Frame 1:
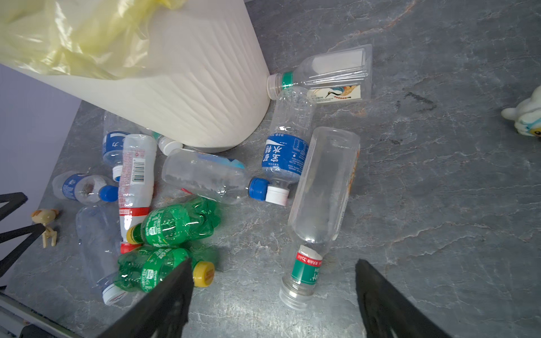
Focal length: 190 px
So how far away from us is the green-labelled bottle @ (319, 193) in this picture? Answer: Roughly 22.5 centimeters.
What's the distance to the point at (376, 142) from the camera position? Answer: 27.9 centimeters, roughly.
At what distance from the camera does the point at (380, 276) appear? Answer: Close to 8.0 centimeters.
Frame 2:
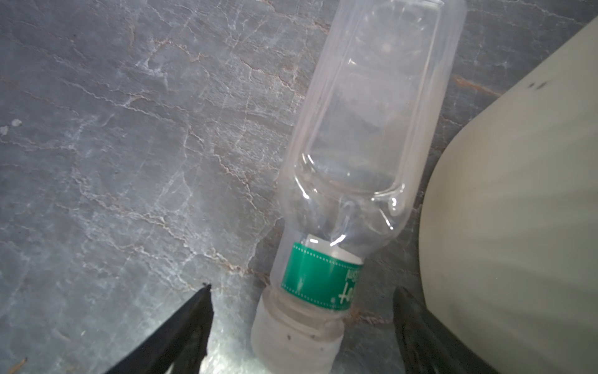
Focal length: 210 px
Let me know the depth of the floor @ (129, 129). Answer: Around 14.8 centimeters.
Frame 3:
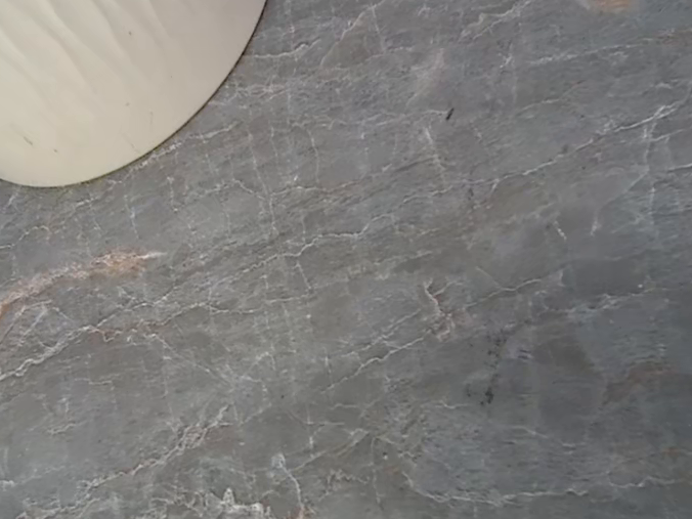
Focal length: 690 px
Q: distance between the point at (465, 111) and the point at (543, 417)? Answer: Looks like 12.4 centimeters.
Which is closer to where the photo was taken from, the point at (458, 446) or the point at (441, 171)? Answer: The point at (458, 446) is closer.
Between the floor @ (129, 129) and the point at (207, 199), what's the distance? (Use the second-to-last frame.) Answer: Roughly 7.6 centimeters in a straight line.
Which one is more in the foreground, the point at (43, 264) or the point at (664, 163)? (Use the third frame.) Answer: the point at (664, 163)
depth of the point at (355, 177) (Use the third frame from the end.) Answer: The depth is 27.5 centimeters.
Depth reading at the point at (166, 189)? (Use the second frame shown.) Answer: It's about 13.8 centimeters away.
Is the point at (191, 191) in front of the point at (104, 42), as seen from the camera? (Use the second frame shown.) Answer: Yep
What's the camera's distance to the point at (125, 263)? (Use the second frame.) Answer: About 12.8 centimeters.
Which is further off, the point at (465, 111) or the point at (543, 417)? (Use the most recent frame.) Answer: Looks like the point at (465, 111).
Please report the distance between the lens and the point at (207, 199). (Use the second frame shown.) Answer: It's 13.6 centimeters away.
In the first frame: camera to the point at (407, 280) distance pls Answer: 22.5 centimeters or so.
